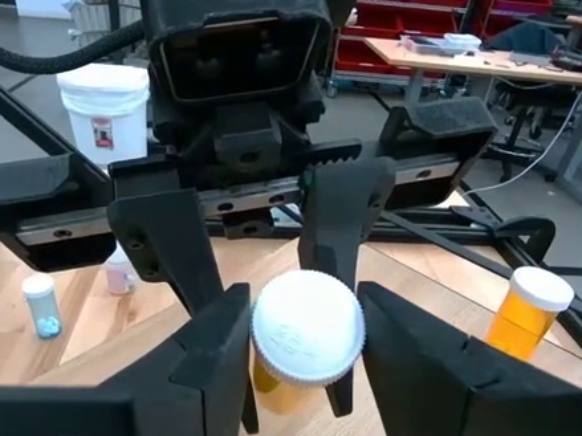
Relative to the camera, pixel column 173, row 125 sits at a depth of 0.14 metres.
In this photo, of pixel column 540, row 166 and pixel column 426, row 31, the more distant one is pixel column 426, row 31.
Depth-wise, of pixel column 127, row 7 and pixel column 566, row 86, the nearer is pixel column 127, row 7.
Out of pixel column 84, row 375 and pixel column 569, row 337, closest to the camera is pixel column 84, row 375.
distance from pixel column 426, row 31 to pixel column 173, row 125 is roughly 4.53 metres
